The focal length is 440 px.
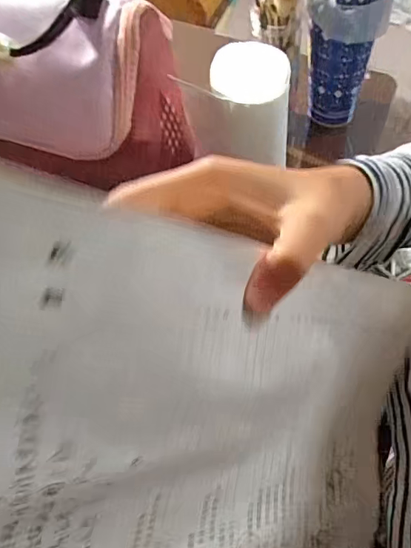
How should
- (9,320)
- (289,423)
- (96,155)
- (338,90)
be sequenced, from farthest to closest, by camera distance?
1. (338,90)
2. (96,155)
3. (289,423)
4. (9,320)

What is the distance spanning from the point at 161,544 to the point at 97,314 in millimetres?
118

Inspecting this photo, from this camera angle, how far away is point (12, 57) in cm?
40.2

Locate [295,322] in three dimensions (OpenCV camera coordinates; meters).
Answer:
(0.047, 0.027, 0.220)

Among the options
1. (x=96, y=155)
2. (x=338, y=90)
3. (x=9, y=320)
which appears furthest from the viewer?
(x=338, y=90)

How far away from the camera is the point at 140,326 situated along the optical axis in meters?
0.157

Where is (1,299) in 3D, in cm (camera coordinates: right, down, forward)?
(-5.2, 0.9, 12.8)

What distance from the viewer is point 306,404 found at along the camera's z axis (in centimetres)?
23.9

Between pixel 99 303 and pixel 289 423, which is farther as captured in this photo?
pixel 289 423

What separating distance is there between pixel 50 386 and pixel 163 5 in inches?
53.83

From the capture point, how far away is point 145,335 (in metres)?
0.159

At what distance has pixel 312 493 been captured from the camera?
9.66 inches

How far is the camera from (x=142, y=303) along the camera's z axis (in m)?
0.157

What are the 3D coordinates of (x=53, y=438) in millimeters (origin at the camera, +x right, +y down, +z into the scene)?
(-48, 55, 147)

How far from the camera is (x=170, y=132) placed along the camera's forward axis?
493 millimetres

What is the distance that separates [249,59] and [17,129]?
0.733ft

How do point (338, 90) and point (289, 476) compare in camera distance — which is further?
point (338, 90)

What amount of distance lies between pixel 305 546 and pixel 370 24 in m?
0.476

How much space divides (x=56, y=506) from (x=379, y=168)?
263mm

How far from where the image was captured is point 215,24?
121.7cm

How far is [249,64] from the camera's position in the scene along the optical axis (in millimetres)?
462

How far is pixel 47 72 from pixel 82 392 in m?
0.332
